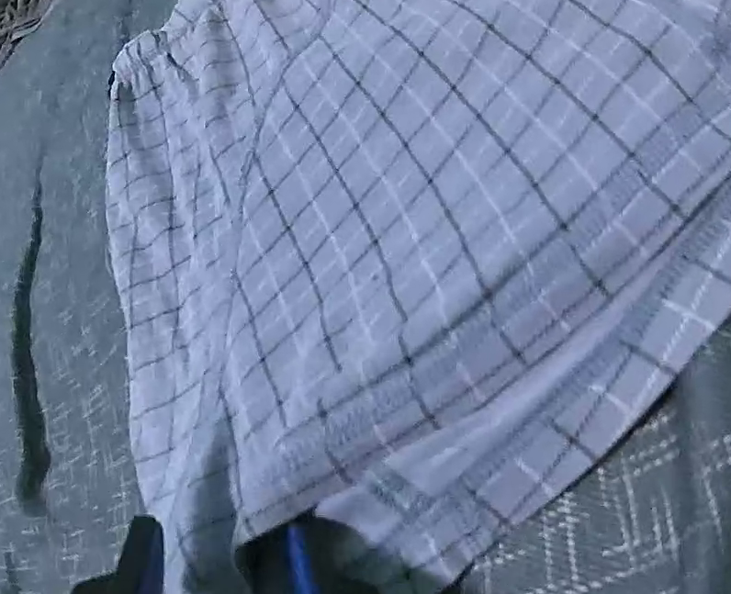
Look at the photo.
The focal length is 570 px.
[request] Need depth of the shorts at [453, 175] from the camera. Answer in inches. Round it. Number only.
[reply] 5
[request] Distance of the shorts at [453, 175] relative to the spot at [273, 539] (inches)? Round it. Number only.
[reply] 4
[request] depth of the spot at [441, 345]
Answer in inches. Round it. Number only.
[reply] 5
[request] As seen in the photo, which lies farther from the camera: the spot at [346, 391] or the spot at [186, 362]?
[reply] spot at [186, 362]
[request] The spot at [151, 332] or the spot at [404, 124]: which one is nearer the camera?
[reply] spot at [404, 124]
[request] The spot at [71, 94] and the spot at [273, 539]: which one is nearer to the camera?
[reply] spot at [273, 539]
